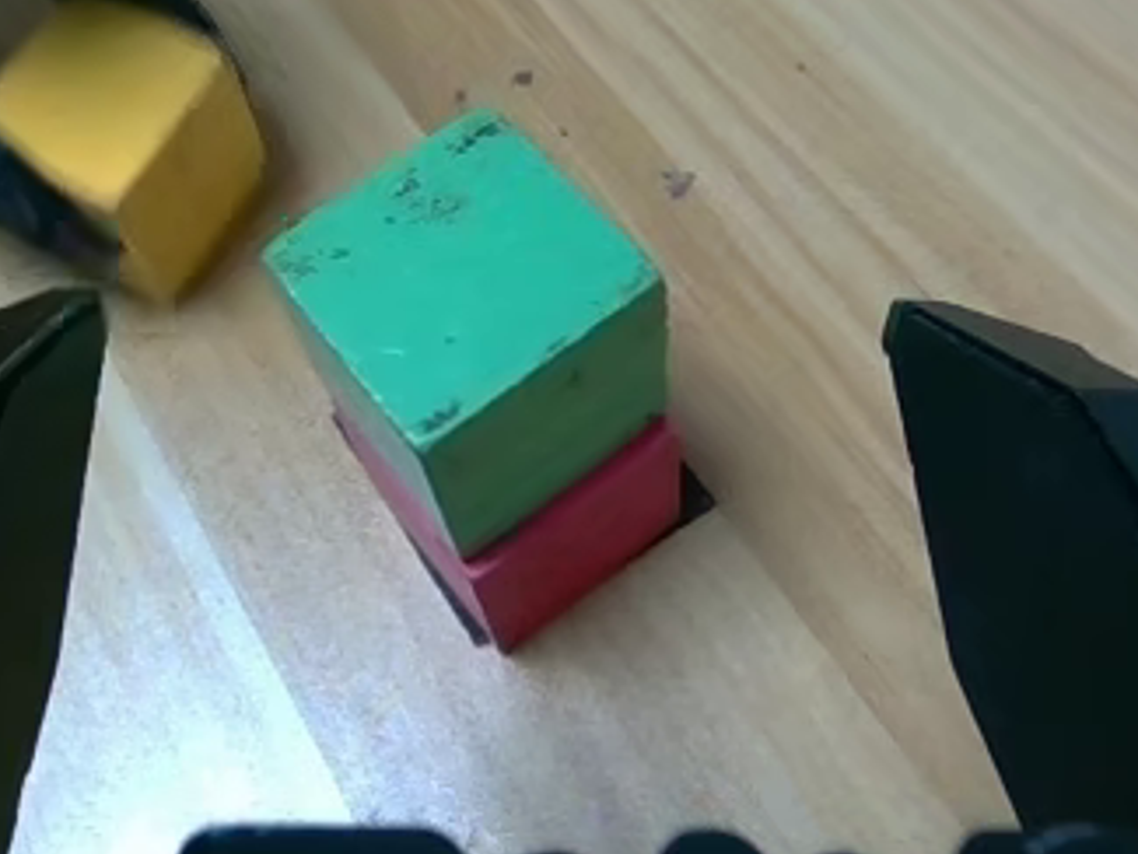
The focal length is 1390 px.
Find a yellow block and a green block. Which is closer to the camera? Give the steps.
Yellow block: pixel (113, 99), depth ≈ 26.9 cm
Green block: pixel (481, 320), depth ≈ 18.1 cm
Depths: 18.1 < 26.9
Closer: green block
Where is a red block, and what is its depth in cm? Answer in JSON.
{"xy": [533, 572], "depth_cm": 21.8}
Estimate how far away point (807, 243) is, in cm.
26.7
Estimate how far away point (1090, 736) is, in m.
0.09
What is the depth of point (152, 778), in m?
0.24
